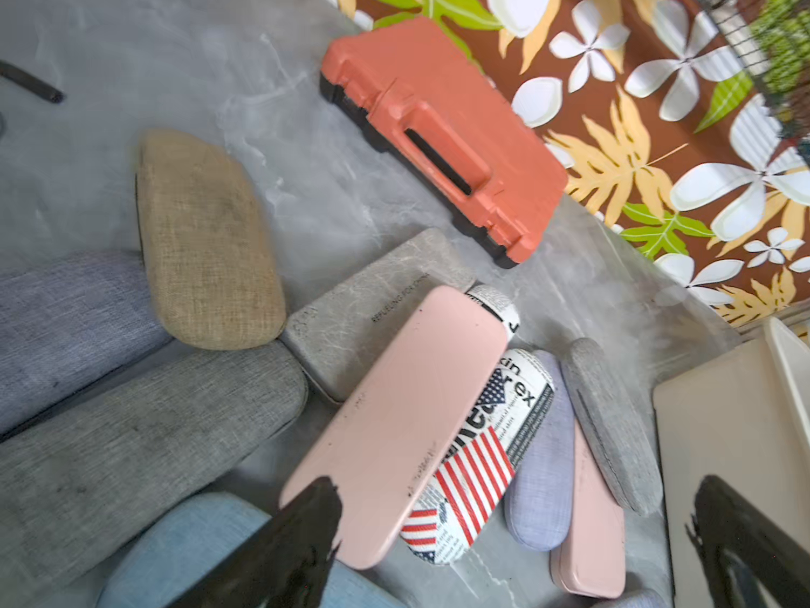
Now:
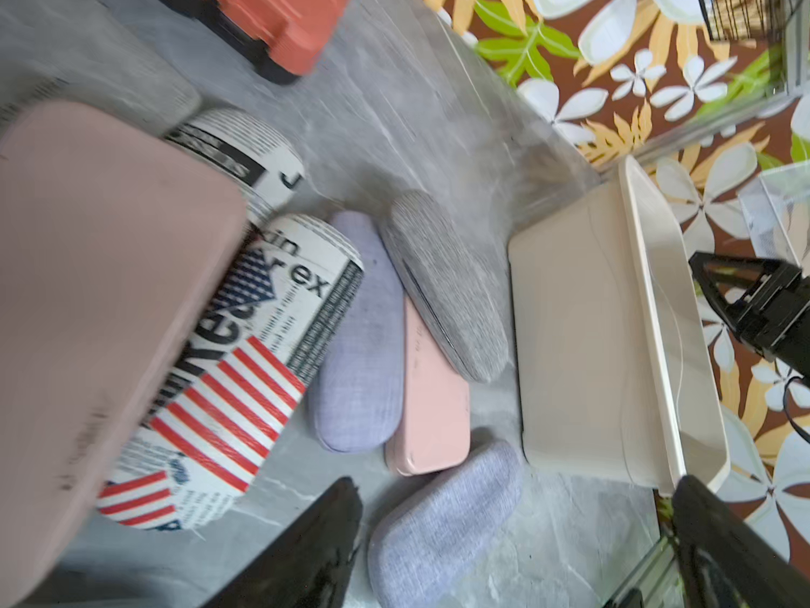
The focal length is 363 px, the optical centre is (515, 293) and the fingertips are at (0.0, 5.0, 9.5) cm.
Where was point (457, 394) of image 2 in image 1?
[613, 522]
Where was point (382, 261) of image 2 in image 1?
[561, 389]
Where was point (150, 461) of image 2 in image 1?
[431, 499]
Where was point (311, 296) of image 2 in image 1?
[524, 405]
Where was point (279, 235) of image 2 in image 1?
[509, 361]
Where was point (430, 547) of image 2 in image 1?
out of view
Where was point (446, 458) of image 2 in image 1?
[604, 586]
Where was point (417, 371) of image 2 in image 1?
[582, 488]
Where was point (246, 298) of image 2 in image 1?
[490, 399]
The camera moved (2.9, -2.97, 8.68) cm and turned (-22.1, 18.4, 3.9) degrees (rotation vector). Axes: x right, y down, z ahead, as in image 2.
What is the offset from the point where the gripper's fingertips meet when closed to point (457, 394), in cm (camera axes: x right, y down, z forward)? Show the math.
In image 1: (613, 522)
Lens distortion: small, but non-square pixels can throw off triangulation
Depth by eye ~ 30.9 cm
Right of the camera ~ -4.9 cm
Down from the camera ~ 8.1 cm
From the fingertips = (right, down, depth) - fingertips = (-4.9, 8.1, 30.9) - (0.0, 5.0, 9.5) = (-4.9, 3.1, 21.4) cm
If I closed now, would that point be between the fingertips? no
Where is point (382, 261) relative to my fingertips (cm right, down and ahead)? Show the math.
In image 1: (561, 389)
Lens distortion: small
Corrected for the turn = (561, 389) rotated by (22.1, -18.4, -3.9) degrees = (444, 246)
Shift in x = 444 - 382 = 62 px
Pixels from centre = 444 - 515 = -71 px
Depth = (focal length * move right - pixels from centre * move ahead) / shift = (363 * 2.9 - (-71) * 8.68) / 62 = (1052.7 - (-616.28)) / 62 = 1668.98 / 62 = 26.9 cm
Right of the camera ~ -9.9 cm
Down from the camera ~ -2.2 cm
From the fingertips = (right, down, depth) - fingertips = (-9.9, -2.2, 26.9) - (0.0, 5.0, 9.5) = (-9.9, -7.2, 17.4) cm
If I closed now, would that point be between the fingertips? no
